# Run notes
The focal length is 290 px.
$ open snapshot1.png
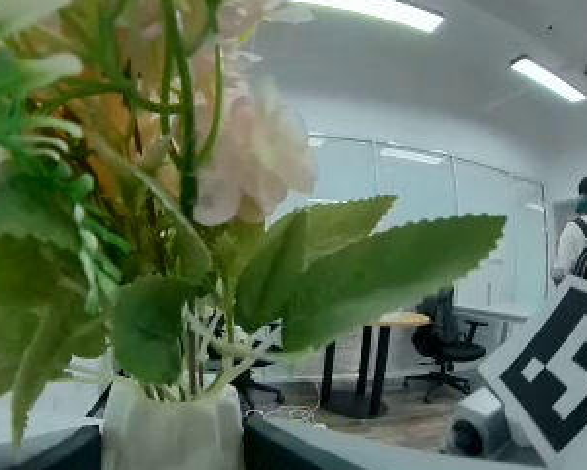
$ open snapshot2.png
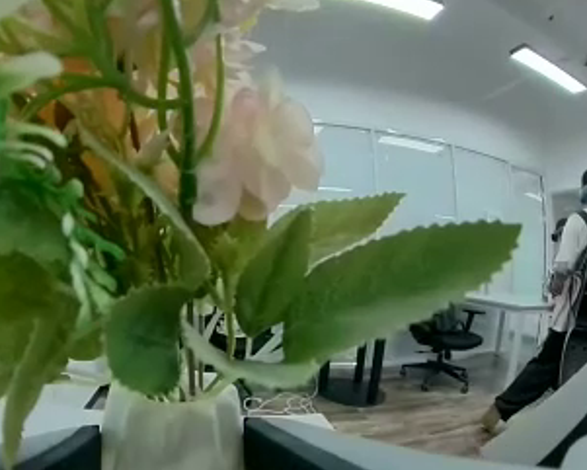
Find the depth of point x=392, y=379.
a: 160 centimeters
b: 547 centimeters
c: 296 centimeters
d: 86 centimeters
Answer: c: 296 centimeters
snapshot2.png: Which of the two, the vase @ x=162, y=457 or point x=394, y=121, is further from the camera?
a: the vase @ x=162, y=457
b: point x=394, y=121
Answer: b: point x=394, y=121
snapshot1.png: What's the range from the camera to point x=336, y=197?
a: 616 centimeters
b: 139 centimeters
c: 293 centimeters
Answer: c: 293 centimeters
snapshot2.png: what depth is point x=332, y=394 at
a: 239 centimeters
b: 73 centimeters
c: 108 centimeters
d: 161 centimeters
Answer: a: 239 centimeters
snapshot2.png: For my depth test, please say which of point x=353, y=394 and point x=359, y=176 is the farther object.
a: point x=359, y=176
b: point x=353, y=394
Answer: a: point x=359, y=176
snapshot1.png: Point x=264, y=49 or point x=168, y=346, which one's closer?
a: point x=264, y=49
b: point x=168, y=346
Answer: b: point x=168, y=346
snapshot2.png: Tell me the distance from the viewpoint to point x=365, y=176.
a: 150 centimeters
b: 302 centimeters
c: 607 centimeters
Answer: b: 302 centimeters
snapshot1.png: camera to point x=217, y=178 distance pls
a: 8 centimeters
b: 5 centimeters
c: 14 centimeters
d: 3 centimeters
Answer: a: 8 centimeters
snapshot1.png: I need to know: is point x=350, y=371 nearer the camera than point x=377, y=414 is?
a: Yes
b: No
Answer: b: No
